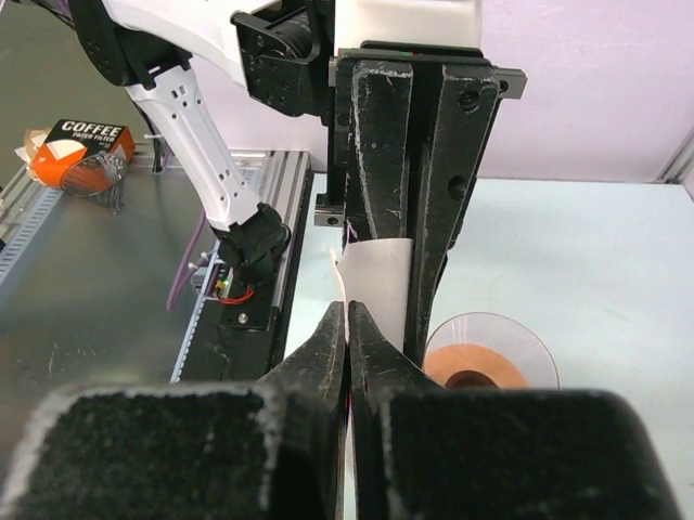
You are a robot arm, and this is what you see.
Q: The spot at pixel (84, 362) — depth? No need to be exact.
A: 24 in
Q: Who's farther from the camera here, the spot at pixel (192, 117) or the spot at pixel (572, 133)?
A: the spot at pixel (572, 133)
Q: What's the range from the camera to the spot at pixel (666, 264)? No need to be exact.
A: 27 in
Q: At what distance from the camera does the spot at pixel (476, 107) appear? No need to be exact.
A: 6 in
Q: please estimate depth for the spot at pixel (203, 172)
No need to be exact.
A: 20 in
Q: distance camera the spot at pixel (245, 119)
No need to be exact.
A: 33 in
